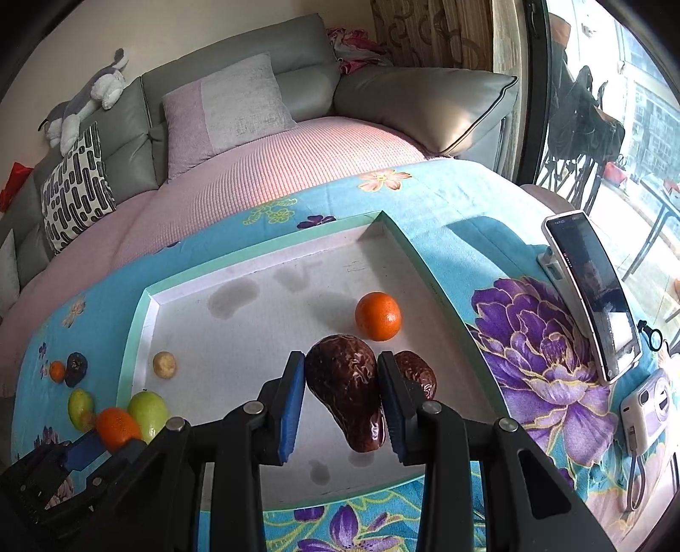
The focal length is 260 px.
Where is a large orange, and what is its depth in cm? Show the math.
Location: (376, 313)
Edges: (378, 292), (378, 340)
Apparent size = 340 - 292 = 48 px
Physical size ≈ 3.4 cm
Depth = focal length * physical size / apparent size = 260 * 3.4 / 48 = 18.4 cm
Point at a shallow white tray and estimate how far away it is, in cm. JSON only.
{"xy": [232, 317], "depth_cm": 23.4}
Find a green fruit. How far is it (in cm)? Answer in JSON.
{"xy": [147, 407], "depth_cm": 14.8}
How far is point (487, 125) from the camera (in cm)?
39.5
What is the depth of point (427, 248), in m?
0.25
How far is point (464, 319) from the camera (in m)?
0.19
